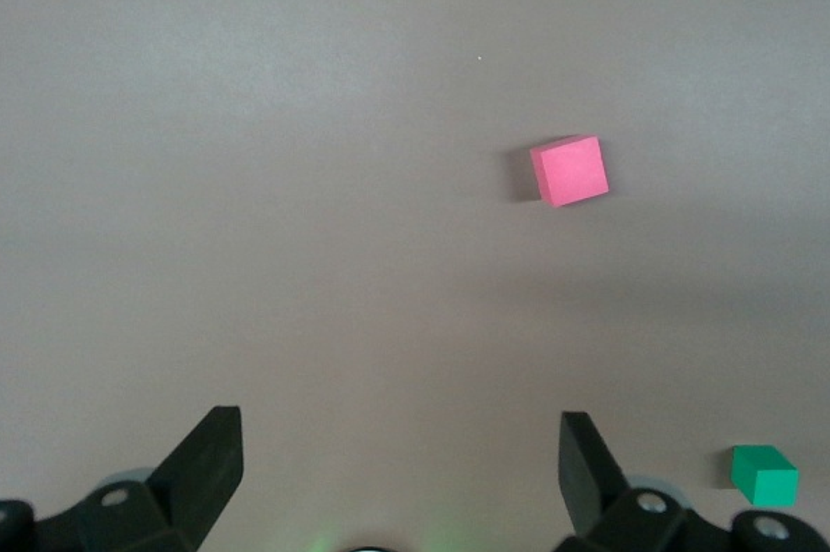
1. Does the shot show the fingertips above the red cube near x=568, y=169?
no
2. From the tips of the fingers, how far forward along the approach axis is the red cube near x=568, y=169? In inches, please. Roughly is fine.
16in
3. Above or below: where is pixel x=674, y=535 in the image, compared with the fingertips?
below
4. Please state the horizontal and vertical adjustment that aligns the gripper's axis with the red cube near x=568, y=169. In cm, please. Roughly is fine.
right: 14cm and up: 10cm
